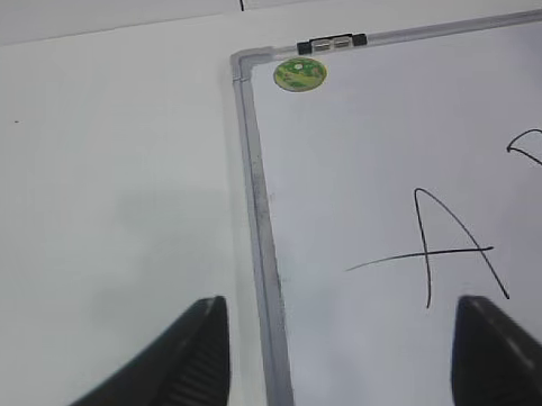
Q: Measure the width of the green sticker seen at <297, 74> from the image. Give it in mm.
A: 53 millimeters
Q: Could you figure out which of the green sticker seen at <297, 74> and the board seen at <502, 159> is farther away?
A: the green sticker
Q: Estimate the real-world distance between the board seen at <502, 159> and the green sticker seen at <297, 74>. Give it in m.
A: 0.222 meters
